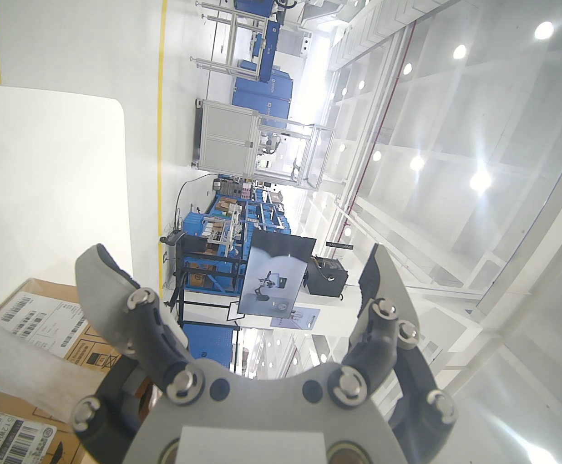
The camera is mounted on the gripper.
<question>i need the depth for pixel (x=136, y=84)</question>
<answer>About 53.1 in</answer>
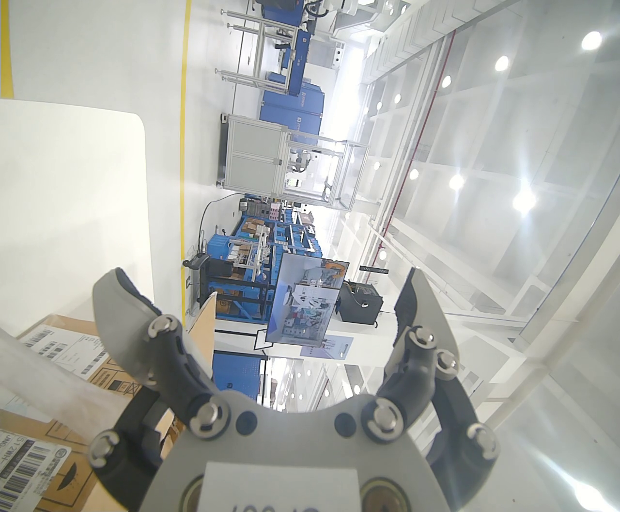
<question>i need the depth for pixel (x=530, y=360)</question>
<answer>About 104.2 in</answer>
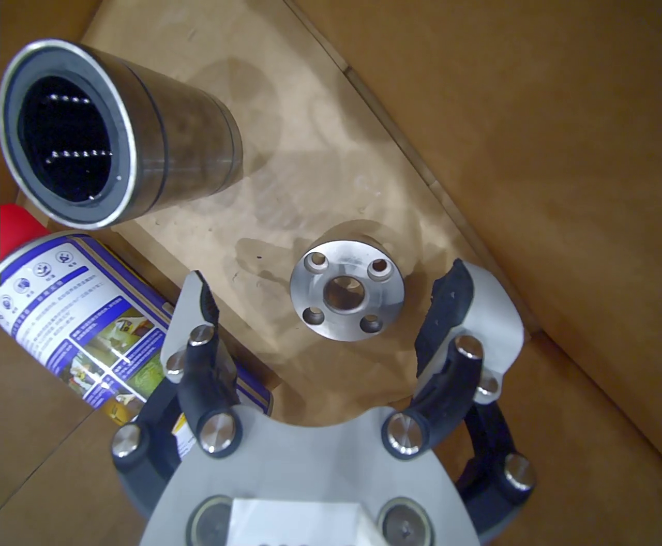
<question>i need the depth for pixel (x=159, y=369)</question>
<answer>About 4.8 in</answer>
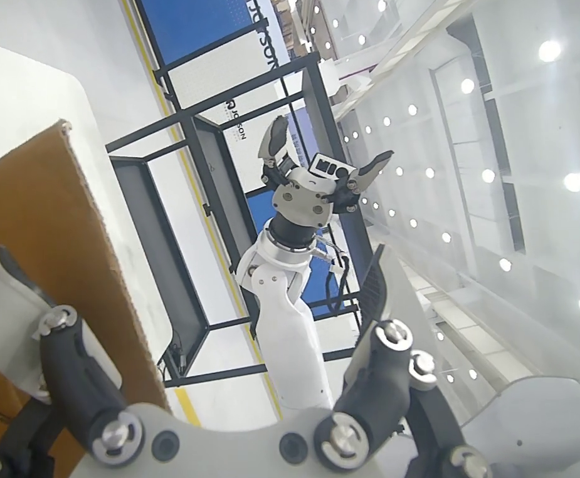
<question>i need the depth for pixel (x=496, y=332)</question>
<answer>About 174.7 in</answer>
